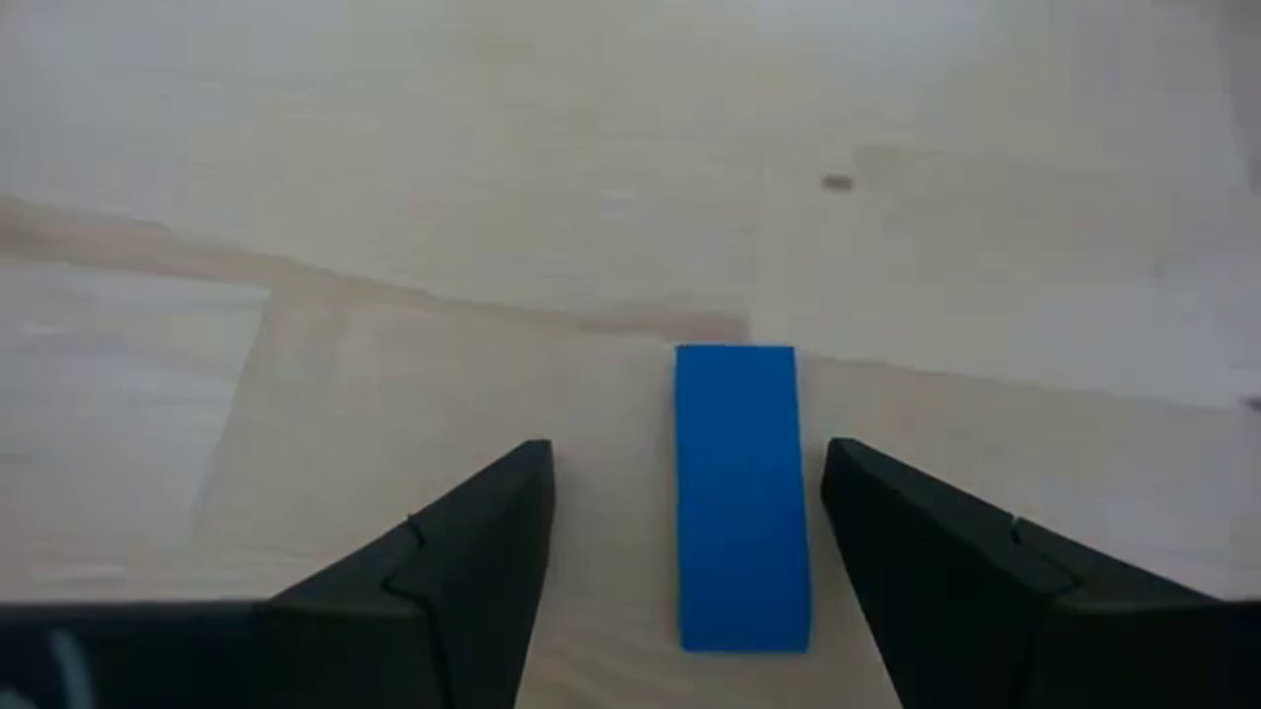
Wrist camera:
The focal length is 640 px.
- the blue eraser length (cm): 4.8
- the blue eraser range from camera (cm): 10.1
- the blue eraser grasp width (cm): 2.0
